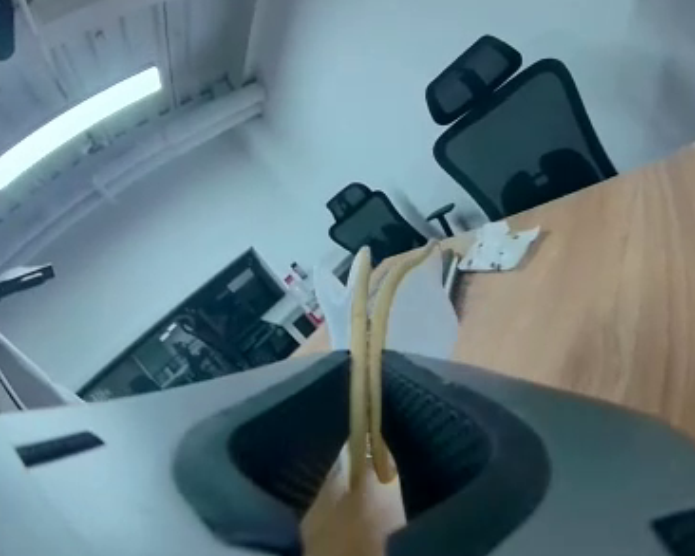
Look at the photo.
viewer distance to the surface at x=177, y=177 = 2.6 m
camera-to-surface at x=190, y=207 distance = 2.7 m
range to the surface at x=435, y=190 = 1.8 m
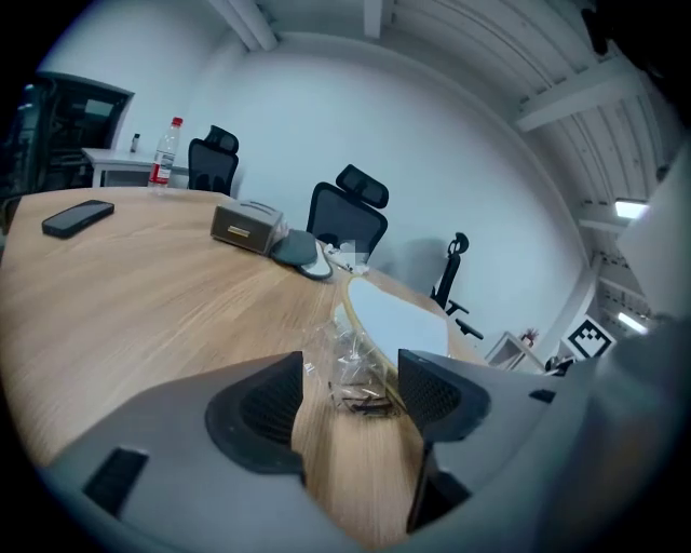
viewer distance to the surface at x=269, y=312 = 0.2 m
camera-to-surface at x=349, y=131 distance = 1.2 m
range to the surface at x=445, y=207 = 1.3 m
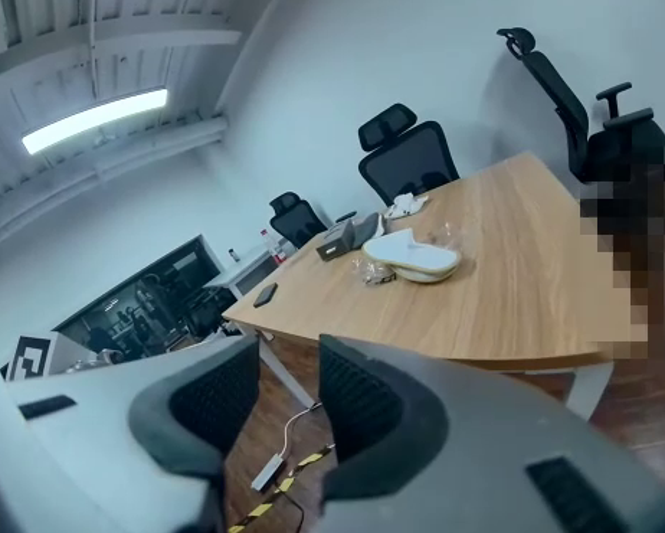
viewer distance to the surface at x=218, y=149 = 2.5 m
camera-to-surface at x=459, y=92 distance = 1.1 m
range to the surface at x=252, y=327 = 0.7 m
